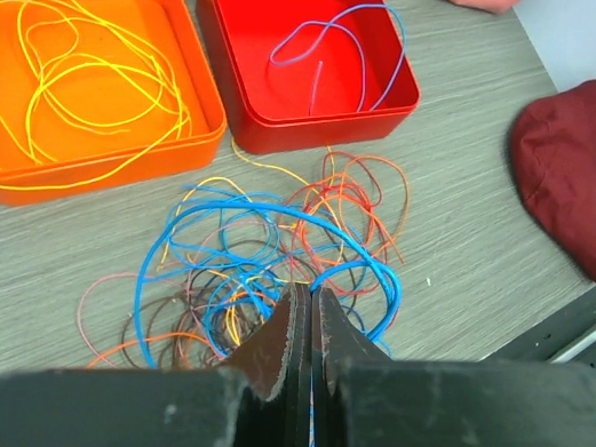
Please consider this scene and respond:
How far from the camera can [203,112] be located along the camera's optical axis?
0.427 metres

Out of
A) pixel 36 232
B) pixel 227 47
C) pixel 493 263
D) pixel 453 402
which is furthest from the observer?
pixel 493 263

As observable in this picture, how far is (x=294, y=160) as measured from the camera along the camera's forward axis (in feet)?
1.464

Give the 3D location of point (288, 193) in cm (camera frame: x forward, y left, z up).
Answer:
(43.2, 0.8, 2.8)

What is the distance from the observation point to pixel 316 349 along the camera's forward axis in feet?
0.317

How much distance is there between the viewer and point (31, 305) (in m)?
0.333

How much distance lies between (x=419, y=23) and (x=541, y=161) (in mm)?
232

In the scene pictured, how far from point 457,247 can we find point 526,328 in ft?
0.394

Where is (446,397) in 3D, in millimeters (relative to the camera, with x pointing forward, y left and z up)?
(32, -11, -13)

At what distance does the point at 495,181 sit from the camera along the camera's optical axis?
531 millimetres

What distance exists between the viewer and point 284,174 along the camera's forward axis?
1.435 feet

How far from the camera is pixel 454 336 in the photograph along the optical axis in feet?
1.454

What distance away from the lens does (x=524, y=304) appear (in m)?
0.486

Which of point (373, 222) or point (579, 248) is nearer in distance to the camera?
point (373, 222)

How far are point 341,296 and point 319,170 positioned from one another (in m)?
0.127

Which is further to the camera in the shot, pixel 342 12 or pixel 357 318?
pixel 342 12

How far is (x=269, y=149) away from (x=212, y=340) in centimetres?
18.1

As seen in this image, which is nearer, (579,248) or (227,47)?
(227,47)

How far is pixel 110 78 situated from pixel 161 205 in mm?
124

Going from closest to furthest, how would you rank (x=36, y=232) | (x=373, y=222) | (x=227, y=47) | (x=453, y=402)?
1. (x=453, y=402)
2. (x=36, y=232)
3. (x=227, y=47)
4. (x=373, y=222)

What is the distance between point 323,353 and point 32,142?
14.36 inches

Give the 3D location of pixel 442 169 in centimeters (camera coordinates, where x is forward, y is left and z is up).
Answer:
(50.7, -16.4, 6.1)

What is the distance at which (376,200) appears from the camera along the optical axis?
46.4 cm
